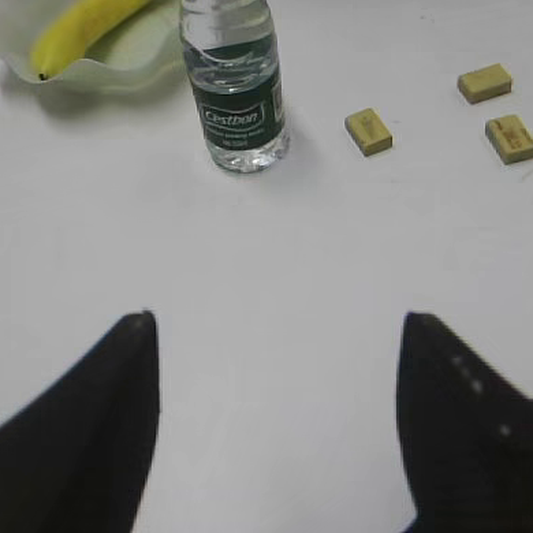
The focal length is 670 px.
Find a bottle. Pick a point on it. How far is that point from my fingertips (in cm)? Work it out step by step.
Where the fingertips would meet: pixel (275, 379), depth ≈ 12.0 cm
Bottle: pixel (227, 30), depth ≈ 38.1 cm
Ahead = object depth - fingertip depth = 38.1 - 12.0 = 26.1 cm
Right of the fingertips ≈ -2.1 cm
Down from the fingertips ≈ -12.1 cm
Distance = √(ahead² + right² + down²) = √(26.1² + (-2.1)² + (-12.1)²) = 28.8 cm
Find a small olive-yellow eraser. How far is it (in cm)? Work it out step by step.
Pixel: (510, 137)
Edge pixels: (498, 117), (524, 160)
Span in the image = √((524 - 498)² + (160 - 117)²) = 50 px
Actual span ≈ 3.4 cm
Distance = focal length × actual span / span in the image = 670 × 3.4 / 50 = 45.6 cm
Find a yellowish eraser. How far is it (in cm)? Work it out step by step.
Pixel: (366, 129)
Edge pixels: (357, 113), (382, 151)
Span in the image = √((382 - 357)² + (151 - 113)²) = 45 px
Actual span ≈ 3.3 cm
Distance = focal length × actual span / span in the image = 670 × 3.3 / 45 = 49.1 cm
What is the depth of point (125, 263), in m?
0.427
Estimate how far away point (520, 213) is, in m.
0.417
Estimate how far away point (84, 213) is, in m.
0.458
